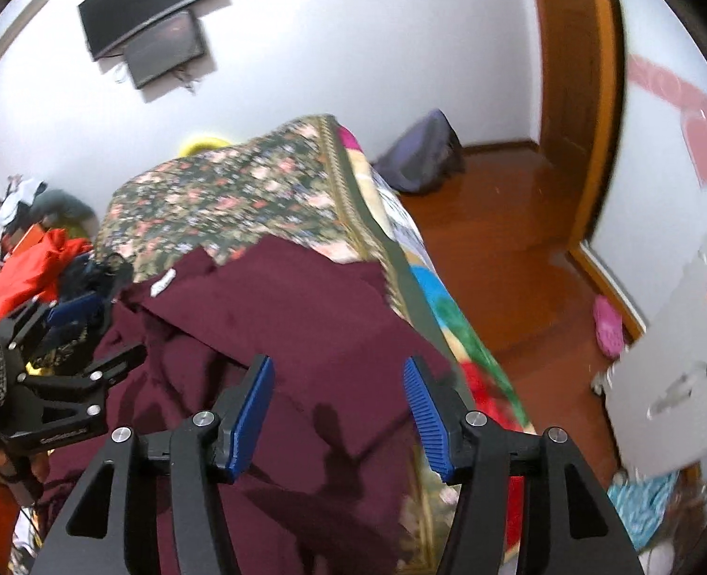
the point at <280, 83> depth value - 114.9 centimetres
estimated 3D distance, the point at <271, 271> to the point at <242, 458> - 22.7 centimetres
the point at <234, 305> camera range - 24.7 centimetres
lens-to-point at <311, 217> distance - 53.1 centimetres
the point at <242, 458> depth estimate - 6.5 centimetres
